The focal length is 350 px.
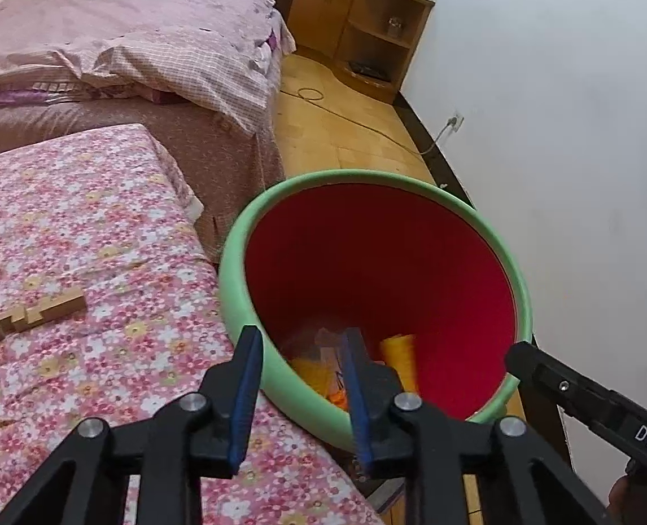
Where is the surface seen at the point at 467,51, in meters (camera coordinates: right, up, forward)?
(0.723, 1.026, 1.372)

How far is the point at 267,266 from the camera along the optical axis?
0.303m

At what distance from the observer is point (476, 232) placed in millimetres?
305

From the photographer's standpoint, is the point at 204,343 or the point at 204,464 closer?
the point at 204,464

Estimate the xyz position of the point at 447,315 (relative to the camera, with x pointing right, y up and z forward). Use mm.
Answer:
(131, -56, 348)

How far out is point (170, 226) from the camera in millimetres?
239

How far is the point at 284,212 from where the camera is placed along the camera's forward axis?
28.3 cm

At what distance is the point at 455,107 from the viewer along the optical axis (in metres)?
1.488

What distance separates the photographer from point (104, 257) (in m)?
0.205

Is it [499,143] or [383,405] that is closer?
[383,405]

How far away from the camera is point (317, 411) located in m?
0.166

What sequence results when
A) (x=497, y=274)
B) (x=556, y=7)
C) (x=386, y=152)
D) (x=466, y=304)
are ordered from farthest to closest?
(x=386, y=152), (x=556, y=7), (x=466, y=304), (x=497, y=274)

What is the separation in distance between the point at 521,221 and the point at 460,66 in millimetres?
912

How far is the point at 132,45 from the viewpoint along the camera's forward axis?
1.619 feet

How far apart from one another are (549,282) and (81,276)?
3.708 feet

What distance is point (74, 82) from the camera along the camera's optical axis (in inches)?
19.64

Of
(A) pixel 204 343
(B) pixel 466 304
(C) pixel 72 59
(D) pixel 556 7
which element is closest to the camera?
(A) pixel 204 343

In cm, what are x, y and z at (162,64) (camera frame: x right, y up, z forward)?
(-28.6, 35.6, 50.1)

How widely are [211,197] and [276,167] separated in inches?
5.82

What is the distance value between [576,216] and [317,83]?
187.3 cm

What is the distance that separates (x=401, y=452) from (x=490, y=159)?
1.414m

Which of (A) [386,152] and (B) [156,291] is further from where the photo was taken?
(A) [386,152]

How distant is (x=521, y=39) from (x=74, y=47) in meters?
1.489
